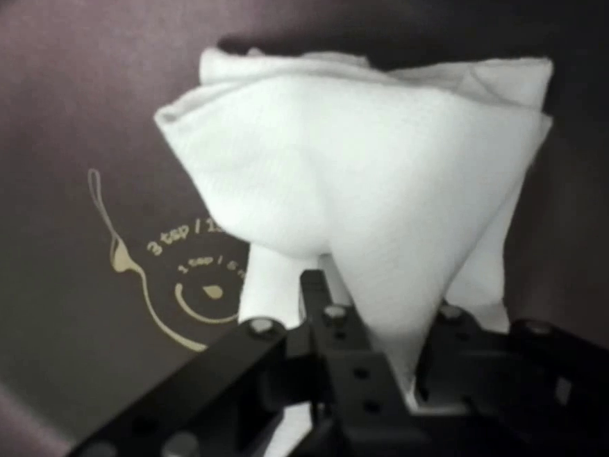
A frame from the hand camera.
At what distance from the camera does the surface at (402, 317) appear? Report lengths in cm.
14.3 centimeters

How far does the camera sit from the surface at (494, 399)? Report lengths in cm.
9.6 centimeters

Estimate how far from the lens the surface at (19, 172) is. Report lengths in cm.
18.2 centimeters

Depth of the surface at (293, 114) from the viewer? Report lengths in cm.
14.8 centimeters

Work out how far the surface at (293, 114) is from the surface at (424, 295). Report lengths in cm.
6.3 centimeters

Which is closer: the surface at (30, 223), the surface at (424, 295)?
The surface at (424, 295)

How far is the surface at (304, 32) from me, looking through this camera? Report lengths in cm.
16.2 centimeters

